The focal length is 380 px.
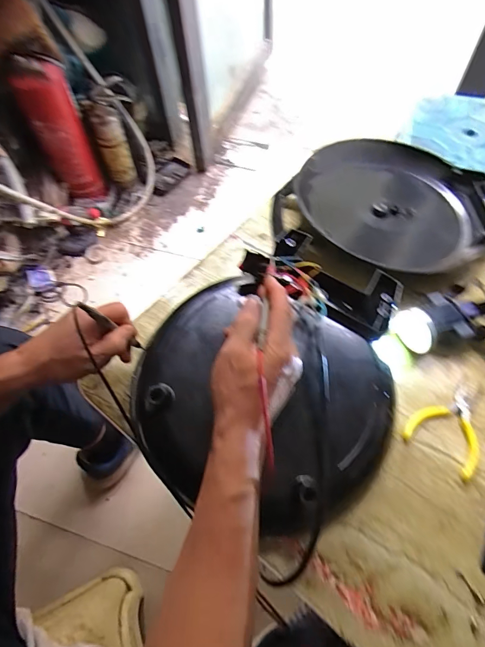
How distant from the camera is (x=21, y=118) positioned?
3.757 feet

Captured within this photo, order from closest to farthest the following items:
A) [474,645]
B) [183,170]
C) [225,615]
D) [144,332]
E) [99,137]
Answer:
1. [225,615]
2. [474,645]
3. [144,332]
4. [99,137]
5. [183,170]

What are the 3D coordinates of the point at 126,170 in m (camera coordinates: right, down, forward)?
(-0.396, -0.524, 1.285)

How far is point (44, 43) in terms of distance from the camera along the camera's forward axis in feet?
3.318

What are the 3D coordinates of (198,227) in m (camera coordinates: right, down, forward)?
(-0.149, -0.326, 1.280)

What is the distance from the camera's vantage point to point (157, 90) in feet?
4.655

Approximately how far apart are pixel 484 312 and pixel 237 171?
3.717ft

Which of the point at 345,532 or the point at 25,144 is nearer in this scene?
the point at 345,532

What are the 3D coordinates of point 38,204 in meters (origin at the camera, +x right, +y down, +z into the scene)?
(-0.617, -0.358, 1.136)

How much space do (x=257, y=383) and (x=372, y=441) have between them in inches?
6.34

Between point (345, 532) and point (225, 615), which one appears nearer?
point (225, 615)

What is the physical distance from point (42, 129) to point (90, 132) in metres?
0.139

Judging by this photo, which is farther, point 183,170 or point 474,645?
point 183,170

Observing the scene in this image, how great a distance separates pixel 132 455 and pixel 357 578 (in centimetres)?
61.4

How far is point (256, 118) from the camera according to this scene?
1681mm

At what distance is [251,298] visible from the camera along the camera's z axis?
372mm

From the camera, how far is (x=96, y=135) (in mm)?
1208

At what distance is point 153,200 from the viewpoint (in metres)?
1.356

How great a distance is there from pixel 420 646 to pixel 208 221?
117.6 centimetres

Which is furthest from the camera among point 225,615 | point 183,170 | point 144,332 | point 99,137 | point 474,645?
point 183,170

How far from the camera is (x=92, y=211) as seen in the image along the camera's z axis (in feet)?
4.134

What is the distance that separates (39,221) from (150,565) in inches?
38.73

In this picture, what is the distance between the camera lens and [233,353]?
33.3cm
